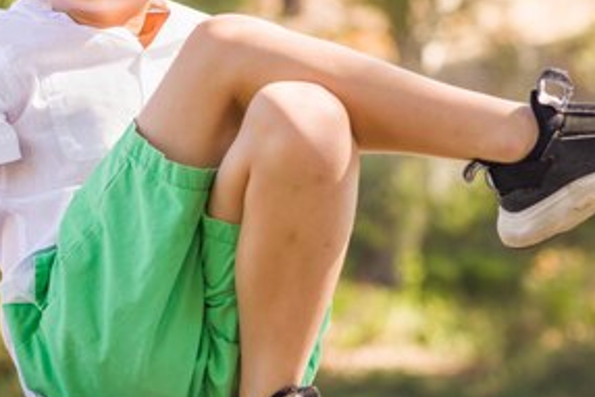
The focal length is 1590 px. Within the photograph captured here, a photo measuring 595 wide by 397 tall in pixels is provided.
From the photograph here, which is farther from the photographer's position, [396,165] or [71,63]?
[396,165]

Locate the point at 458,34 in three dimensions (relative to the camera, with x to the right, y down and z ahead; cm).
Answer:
(131, -133, 1286)

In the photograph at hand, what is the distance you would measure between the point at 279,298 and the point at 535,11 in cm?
1239

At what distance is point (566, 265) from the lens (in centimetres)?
1366

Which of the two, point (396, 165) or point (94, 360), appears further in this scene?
point (396, 165)

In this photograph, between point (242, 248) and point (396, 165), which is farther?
point (396, 165)

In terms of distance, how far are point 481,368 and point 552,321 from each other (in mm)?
857

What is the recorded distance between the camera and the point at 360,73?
2.47 m

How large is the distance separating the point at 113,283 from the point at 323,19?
1124 centimetres

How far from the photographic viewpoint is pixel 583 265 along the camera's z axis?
13.6 meters

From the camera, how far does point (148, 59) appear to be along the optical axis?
280 cm

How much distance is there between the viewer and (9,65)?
2.66 m

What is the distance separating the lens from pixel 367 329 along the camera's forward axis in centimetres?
1296

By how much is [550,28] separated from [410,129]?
478 inches

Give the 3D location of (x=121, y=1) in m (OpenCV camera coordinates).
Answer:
(-0.31, -0.35, 2.77)

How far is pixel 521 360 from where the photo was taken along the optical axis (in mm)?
12272

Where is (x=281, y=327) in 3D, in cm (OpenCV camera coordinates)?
(-2, 20, 253)

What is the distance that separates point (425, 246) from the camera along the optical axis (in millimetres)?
14077

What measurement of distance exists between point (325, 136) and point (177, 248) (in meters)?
0.30

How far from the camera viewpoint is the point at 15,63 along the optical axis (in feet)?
8.76

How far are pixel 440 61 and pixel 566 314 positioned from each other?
2305 millimetres
